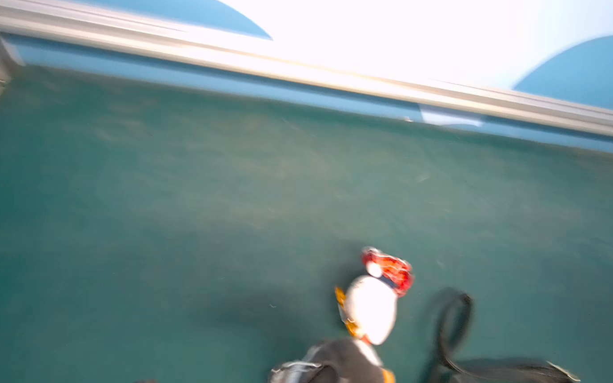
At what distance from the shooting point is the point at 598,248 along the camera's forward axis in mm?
436

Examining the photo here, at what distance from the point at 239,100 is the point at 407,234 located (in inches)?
11.24

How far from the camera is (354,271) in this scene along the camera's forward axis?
0.33 m

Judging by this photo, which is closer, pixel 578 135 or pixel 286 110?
pixel 286 110

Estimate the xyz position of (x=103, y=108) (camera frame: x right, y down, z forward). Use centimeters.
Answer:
(-24.7, -9.3, 36.4)

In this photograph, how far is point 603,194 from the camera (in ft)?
1.68

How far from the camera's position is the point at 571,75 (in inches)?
19.62

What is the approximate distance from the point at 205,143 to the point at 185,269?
0.15 m

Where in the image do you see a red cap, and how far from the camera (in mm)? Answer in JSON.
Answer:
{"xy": [392, 270], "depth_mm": 286}

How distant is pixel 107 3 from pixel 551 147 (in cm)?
72.9

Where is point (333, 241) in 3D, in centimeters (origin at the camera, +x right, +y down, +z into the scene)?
(3.1, 5.5, 34.0)

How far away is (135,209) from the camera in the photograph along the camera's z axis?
12.04 inches

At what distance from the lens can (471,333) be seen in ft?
1.05

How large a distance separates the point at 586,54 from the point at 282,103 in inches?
19.04

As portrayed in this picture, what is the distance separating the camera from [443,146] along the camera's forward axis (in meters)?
0.48

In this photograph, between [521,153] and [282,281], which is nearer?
[282,281]

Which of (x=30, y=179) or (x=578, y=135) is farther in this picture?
(x=578, y=135)

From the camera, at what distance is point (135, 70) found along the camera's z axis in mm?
419
